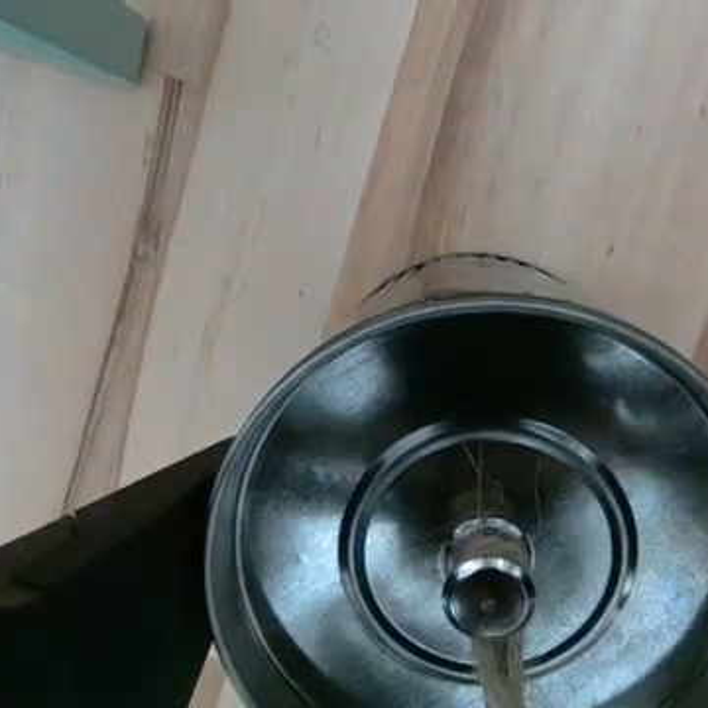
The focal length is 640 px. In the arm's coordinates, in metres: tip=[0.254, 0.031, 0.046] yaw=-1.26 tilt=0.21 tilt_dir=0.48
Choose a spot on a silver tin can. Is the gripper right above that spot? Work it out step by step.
Silver tin can: at (484, 531)
Where the gripper would land: (488, 470)
Offset right in the picture ≈ -0.002 m
Offset up in the picture ≈ -0.002 m
Picture right, in the arm's axes = (cos(yaw), sin(yaw)) = (cos(-1.26), sin(-1.26)) = (0.306, -0.952)
Picture up, in the arm's axes = (-sin(yaw), cos(yaw)) = (0.952, 0.306)
Move = offset right × picture right + offset up × picture up = -0.002 × (0.306, -0.952) + (-0.002) × (0.952, 0.306) = (-0.003, 0.001) m
Target = tip + move = (0.254, 0.031) + (-0.003, 0.001) = (0.251, 0.032) m
Distance to move = √((-0.003)² + 0.001²) = 0.003 m
Lined up (within 0.02 m)? 0.003 < 0.02, so yes
